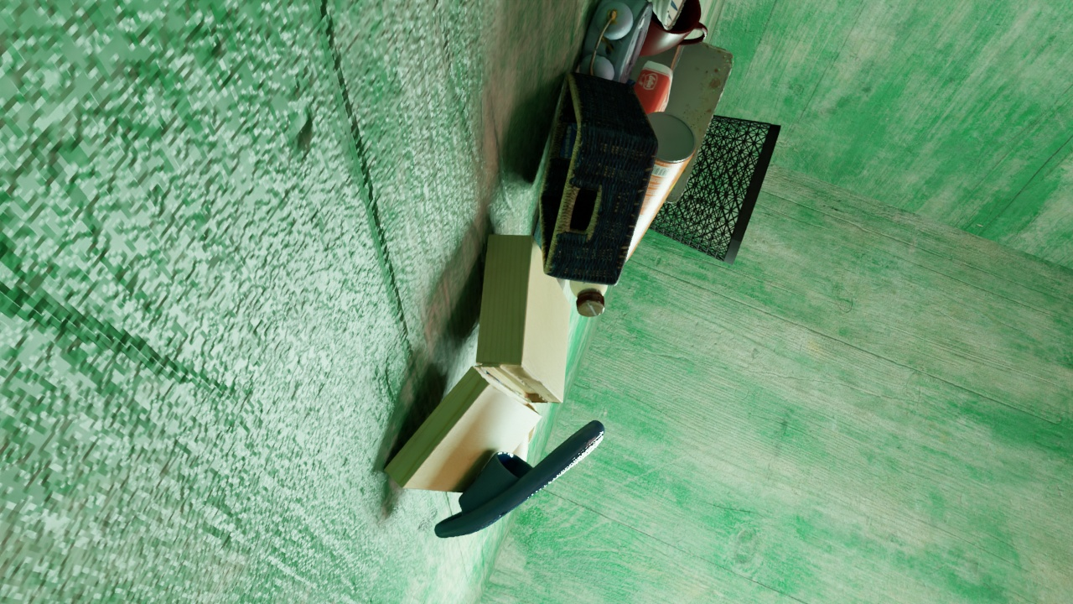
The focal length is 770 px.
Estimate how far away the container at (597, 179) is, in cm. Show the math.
Endpoints: (615, 81), (575, 280)
Actual span ≈ 19.3 cm
Span in pixels = √((615 − 575)² + (280 − 81)²) = 203 px
Distance = focal length × actual span / span in pixels = 770 × 19.3 / 203 = 73.2 cm
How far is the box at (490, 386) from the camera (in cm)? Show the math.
Endpoints: (534, 240), (422, 490)
Actual span ≈ 28.5 cm
Span in pixels = √((534 − 422)² + (490 − 240)²) = 274 px
Distance = focal length × actual span / span in pixels = 770 × 28.5 / 274 = 80.1 cm
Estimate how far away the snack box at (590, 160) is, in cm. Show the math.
Endpoints: (615, 81), (577, 272)
Actual span ≈ 23.1 cm
Span in pixels = √((615 − 577)² + (272 − 81)²) = 195 px
Distance = focal length × actual span / span in pixels = 770 × 23.1 / 195 = 91.2 cm
